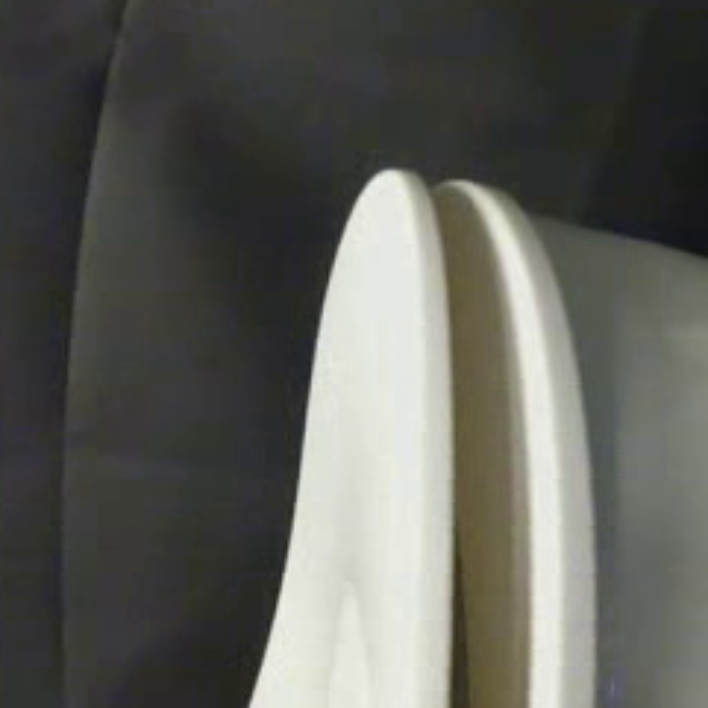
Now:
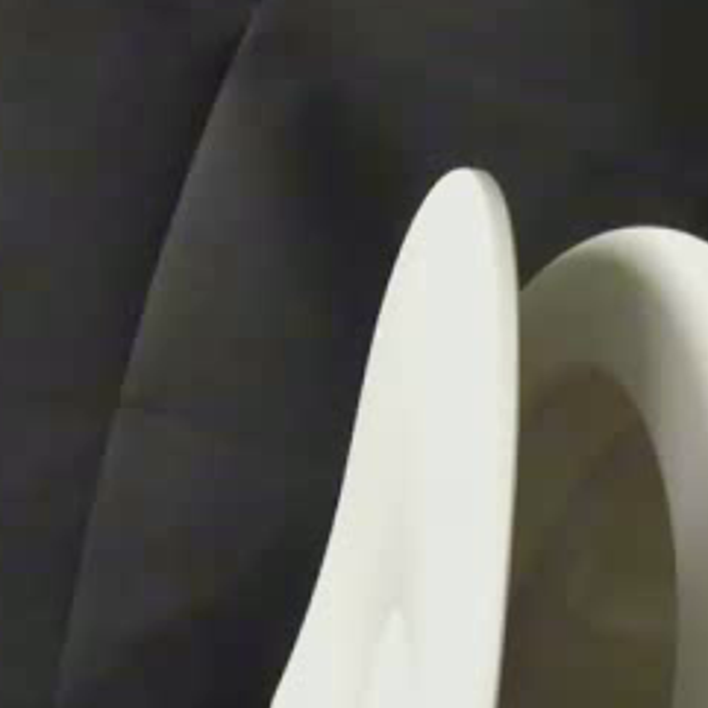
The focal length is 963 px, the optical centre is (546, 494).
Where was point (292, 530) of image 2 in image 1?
[257, 545]
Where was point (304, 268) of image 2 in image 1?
[217, 282]
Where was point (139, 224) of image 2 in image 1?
[48, 265]
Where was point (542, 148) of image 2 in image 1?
[430, 122]
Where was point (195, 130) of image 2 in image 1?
[81, 164]
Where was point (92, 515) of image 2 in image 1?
[68, 555]
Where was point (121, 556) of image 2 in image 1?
[105, 591]
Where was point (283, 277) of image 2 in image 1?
[199, 294]
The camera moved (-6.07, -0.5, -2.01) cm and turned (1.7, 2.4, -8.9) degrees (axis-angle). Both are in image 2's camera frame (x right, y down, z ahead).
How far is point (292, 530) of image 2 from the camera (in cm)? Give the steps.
In image 1: (257, 545)
Lens distortion: too large to triangulate
Estimated depth ≈ 79.8 cm
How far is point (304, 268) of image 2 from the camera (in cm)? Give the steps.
In image 1: (217, 282)
Lens distortion: too large to triangulate
Estimated depth ≈ 67.6 cm
